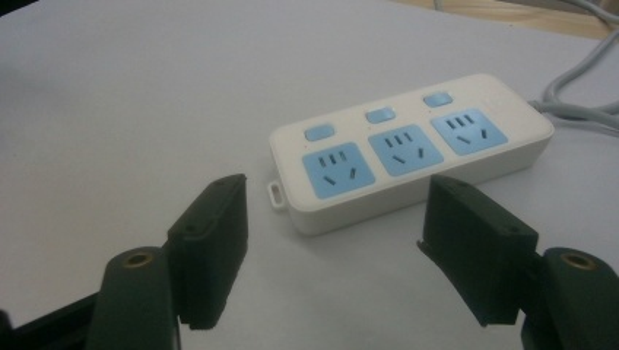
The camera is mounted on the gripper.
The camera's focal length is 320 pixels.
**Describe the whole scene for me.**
A white power strip with three light blue socket panels and three matching blue switches lies on a pale, plain surface. A grey cable runs off to the right, and a bit of light wood shows at the top right. Two dark gripper fingers are open in the foreground, one on each side.

**Which is further off, the spot at pixel (31, 140) or the spot at pixel (556, 218)?**
the spot at pixel (31, 140)

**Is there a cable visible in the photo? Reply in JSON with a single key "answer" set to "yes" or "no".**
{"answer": "yes"}

**Range to the strip at pixel (408, 146)?**
18.9 cm

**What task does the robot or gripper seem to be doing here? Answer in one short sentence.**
The open gripper seems to be reaching toward a power strip, perhaps to pick it up.

